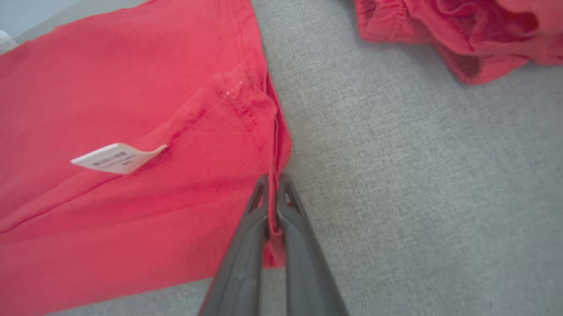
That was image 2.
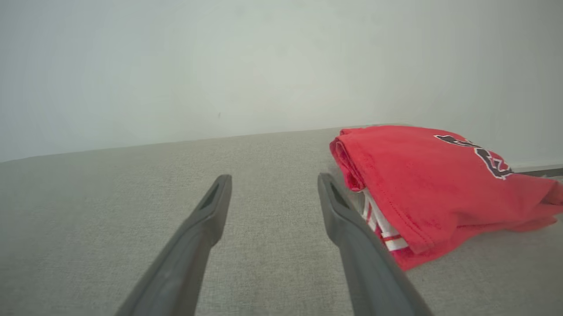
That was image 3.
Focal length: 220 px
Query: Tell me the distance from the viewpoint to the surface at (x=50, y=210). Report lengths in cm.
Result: 28.1
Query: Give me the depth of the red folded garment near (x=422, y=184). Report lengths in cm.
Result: 21.0
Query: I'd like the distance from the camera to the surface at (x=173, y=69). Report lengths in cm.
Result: 53.0
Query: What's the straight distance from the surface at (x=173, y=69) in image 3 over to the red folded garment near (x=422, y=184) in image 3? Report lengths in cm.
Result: 58.2
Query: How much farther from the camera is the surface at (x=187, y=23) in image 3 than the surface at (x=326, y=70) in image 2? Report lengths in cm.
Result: 34.2
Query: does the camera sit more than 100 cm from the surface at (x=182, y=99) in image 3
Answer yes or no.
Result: No.
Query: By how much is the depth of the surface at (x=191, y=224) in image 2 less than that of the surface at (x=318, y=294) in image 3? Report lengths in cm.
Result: 5.1
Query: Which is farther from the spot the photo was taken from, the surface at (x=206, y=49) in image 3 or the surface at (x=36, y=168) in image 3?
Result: surface at (x=206, y=49) in image 3
